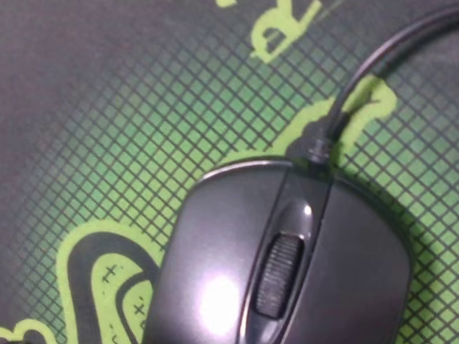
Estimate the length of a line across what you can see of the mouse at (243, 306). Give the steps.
Actual span: about 5.8 cm
Edges: (154, 286), (394, 340)
Span in the image = sqrt((394 - 154)^2 + (340 - 286)^2) = 246 px
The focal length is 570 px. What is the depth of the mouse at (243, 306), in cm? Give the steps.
Depth = focal length * actual span / span in the image = 570 * 5.8 / 246 = 13.4 cm
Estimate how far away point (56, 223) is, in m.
0.173
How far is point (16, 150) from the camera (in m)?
0.171
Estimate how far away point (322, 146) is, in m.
0.141
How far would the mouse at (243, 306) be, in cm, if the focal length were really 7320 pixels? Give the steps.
Depth = focal length * actual span / span in the image = 7320 * 5.8 / 246 = 172.6 cm
